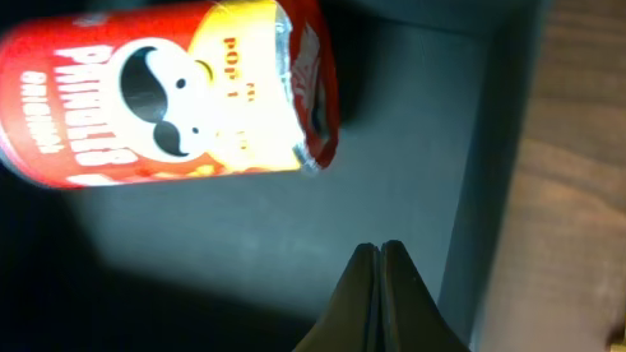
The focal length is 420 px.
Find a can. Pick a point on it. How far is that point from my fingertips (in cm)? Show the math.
Where the fingertips would meet: pixel (372, 273), depth ≈ 9.5 cm
Can: pixel (177, 91), depth ≈ 12.4 cm
Forward = object depth − fingertip depth = 12.4 − 9.5 = 2.9 cm
Right of the fingertips ≈ -5.9 cm
Down from the fingertips ≈ -4.4 cm
Total distance = √(forward² + right² + down²) = √(2.9² + (-5.9)² + (-4.4)²) = 7.9 cm
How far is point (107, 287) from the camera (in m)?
0.203
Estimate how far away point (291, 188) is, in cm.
19.2
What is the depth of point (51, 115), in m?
0.128
